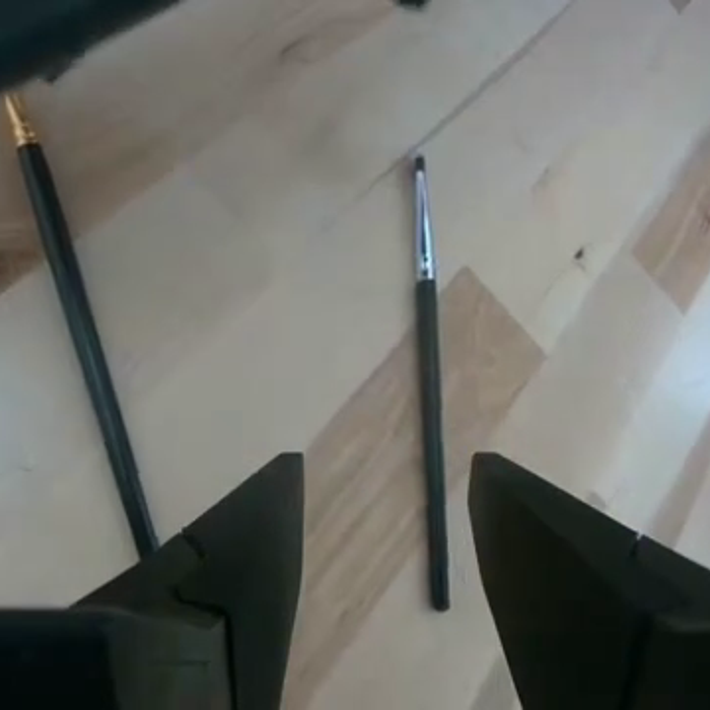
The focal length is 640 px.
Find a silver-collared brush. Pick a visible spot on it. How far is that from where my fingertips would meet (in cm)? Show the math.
Where the fingertips would meet: at (400, 472), depth ≈ 11.0 cm
Silver-collared brush: at (430, 395), depth ≈ 21.1 cm
Ahead = object depth − fingertip depth = 21.1 − 11.0 = 10.1 cm
Right of the fingertips ≈ 1.9 cm
Down from the fingertips ≈ -0.8 cm
Straight-line distance = √(ahead² + right² + down²) = √(10.1² + 1.9² + (-0.8)²) = 10.3 cm
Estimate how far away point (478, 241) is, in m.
0.24
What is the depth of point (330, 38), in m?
0.23
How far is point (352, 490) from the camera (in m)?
0.19
